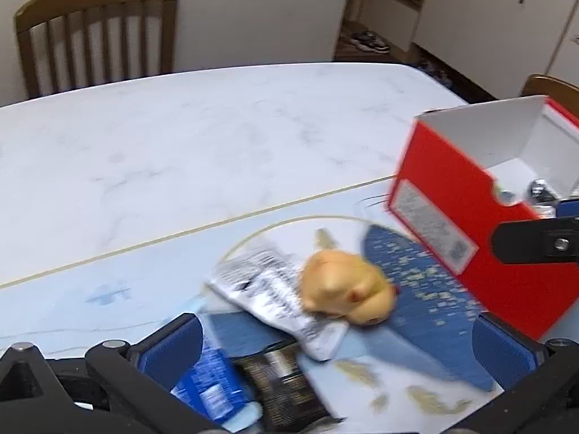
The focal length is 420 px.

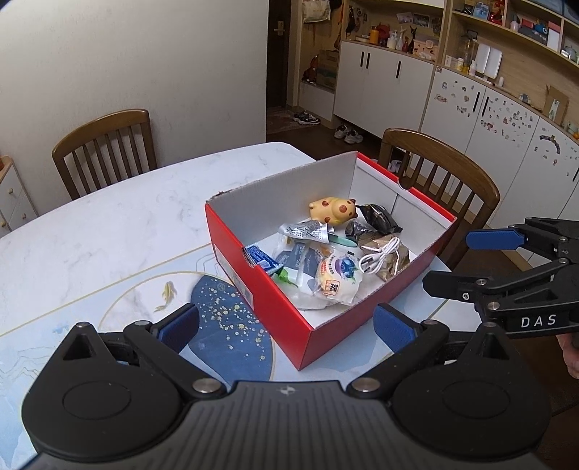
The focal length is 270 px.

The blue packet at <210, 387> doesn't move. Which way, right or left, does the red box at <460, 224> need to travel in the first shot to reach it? left
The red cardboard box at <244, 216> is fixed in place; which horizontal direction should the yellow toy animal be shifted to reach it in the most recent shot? left
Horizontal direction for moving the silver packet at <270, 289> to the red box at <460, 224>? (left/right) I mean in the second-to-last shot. right
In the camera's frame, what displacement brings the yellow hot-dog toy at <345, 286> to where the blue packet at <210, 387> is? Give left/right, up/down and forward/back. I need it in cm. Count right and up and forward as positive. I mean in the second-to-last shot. (-8.2, -5.7, -4.8)
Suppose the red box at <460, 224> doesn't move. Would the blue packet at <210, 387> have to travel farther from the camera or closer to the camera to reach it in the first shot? farther
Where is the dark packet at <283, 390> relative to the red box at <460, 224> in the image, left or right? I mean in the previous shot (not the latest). left
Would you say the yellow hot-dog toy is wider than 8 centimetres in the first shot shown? No
